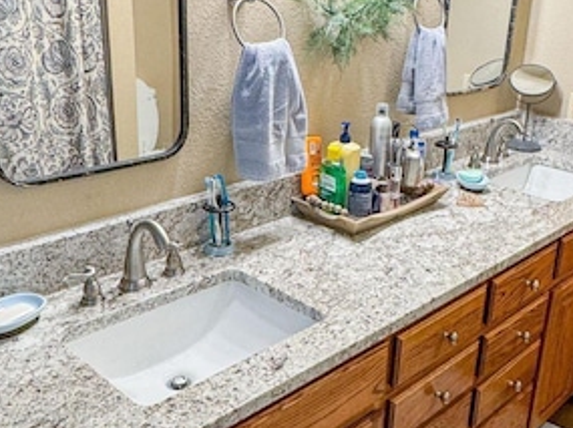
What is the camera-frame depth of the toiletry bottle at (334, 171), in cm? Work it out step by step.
Opposite edges: (338, 141), (332, 207)
Actual span across the line of sight ≈ 18.3 cm
Apparent span = √((338 - 332)² + (207 - 141)²) = 66 px
Focal length ≈ 680 px
Depth = focal length × actual span / apparent span = 680 × 18.3 / 66 = 188.5 cm
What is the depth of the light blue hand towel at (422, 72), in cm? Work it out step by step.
Opposite edges: (421, 25), (422, 131)
Actual span across the line of sight ≈ 33.2 cm
Apparent span = √((422 - 421)² + (131 - 25)²) = 106 px
Depth = focal length × actual span / apparent span = 680 × 33.2 / 106 = 213.0 cm
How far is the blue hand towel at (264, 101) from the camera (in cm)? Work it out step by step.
Opposite edges: (269, 40), (269, 181)
Actual span across the line of sight ≈ 34.4 cm
Apparent span = 181 - 40 = 141 px
Depth = focal length × actual span / apparent span = 680 × 34.4 / 141 = 165.9 cm
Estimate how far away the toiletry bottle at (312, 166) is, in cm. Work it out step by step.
Opposite edges: (315, 135), (307, 198)
Actual span across the line of sight ≈ 18.0 cm
Apparent span = √((315 - 307)² + (198 - 135)²) = 64 px
Depth = focal length × actual span / apparent span = 680 × 18.0 / 64 = 191.2 cm
